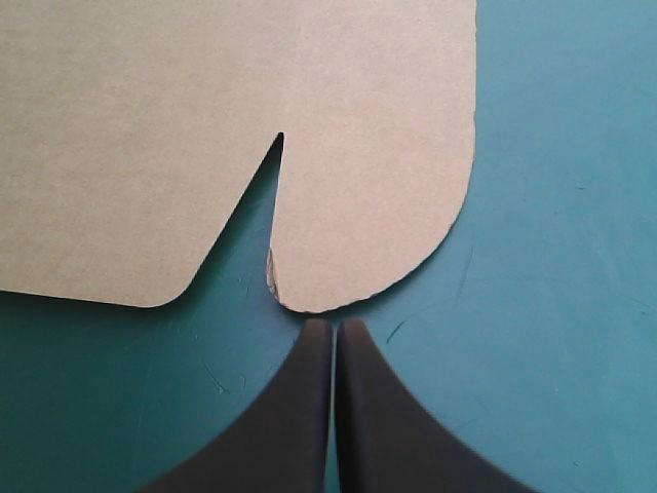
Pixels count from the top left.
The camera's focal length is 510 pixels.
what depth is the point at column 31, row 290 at Approx. 23.9 cm
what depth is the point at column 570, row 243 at Approx. 23.5 cm
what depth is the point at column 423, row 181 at Approx. 25.1 cm
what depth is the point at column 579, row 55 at Approx. 27.7 cm
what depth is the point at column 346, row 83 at Approx. 27.6 cm
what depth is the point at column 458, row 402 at Approx. 21.0 cm
